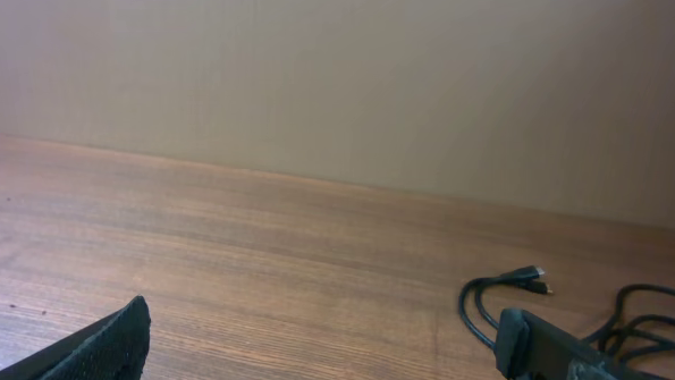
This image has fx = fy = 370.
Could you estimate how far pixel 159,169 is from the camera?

around 61 centimeters

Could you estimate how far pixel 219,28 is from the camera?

around 57 centimeters

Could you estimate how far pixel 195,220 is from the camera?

around 48 centimeters

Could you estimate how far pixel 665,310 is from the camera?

around 42 centimeters

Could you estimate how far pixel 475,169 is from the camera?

around 61 centimeters

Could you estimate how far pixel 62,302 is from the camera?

around 33 centimeters

